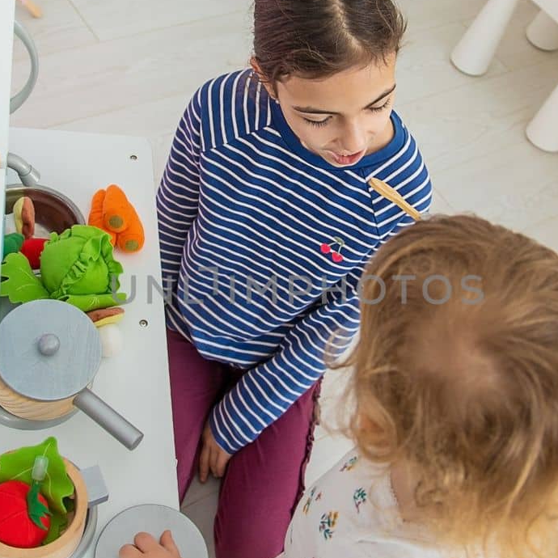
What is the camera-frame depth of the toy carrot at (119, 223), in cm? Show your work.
Edges: (93, 195), (143, 246)
Physical size across the line of sight ≈ 7.4 cm
Size in the image = sqrt((143 - 93)^2 + (246 - 195)^2) = 71 px
Focal length ≈ 960 px
Depth = focal length * physical size / size in the image = 960 * 7.4 / 71 = 100.1 cm
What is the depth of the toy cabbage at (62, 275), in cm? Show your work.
Edges: (0, 269), (122, 269)
Physical size across the line of sight ≈ 11.3 cm
Size in the image = 122 - 0 = 122 px
Depth = focal length * physical size / size in the image = 960 * 11.3 / 122 = 88.9 cm
